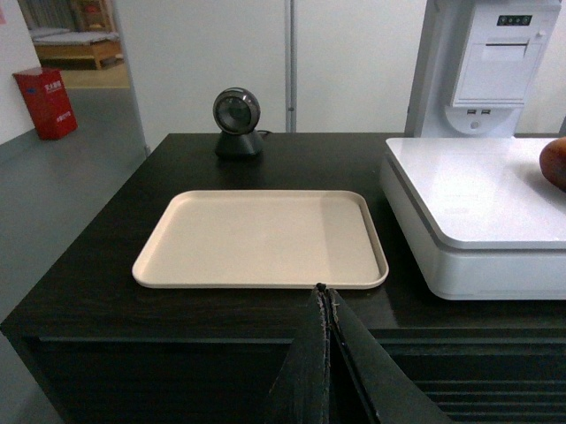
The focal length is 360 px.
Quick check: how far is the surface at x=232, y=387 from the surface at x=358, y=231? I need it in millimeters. 253 mm
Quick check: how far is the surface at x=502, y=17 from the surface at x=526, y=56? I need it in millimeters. 73 mm
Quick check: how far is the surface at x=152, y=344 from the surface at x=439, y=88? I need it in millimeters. 576 mm
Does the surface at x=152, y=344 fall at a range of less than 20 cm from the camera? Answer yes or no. no
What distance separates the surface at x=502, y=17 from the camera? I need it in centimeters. 50.7 cm
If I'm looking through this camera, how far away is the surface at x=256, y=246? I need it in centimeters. 47.0 cm
